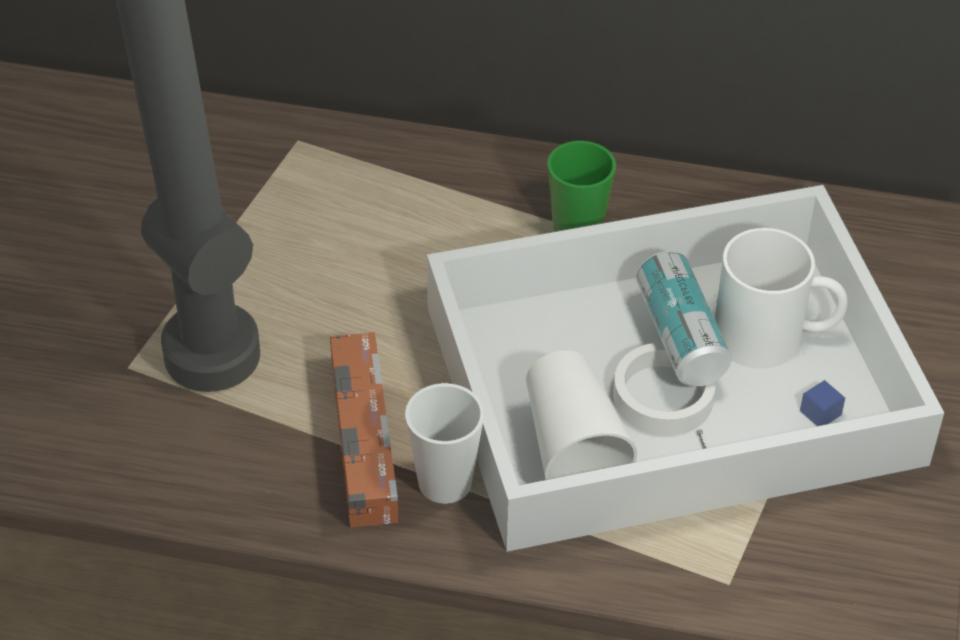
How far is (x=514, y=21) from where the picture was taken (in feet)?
7.730

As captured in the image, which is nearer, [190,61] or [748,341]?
[190,61]

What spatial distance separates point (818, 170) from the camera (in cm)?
242.6

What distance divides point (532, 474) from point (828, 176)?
757mm

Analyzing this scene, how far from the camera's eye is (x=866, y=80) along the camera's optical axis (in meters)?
2.313

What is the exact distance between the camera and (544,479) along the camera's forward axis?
1843 mm

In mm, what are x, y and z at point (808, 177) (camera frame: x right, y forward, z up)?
(393, 2438, 171)

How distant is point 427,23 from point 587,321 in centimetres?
56.4

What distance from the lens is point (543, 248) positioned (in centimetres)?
194.9

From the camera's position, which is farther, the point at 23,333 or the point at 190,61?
the point at 23,333

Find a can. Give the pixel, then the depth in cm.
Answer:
(683, 319), 187.5 cm

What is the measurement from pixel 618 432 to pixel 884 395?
0.288m

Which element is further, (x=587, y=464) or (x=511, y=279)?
(x=511, y=279)

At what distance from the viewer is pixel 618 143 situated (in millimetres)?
2461

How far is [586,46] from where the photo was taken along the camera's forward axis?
2.361 meters

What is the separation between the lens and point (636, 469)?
1.760 meters

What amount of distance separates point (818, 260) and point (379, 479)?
1.702 ft

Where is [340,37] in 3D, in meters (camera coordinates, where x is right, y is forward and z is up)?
(-0.166, 2.429, 0.337)
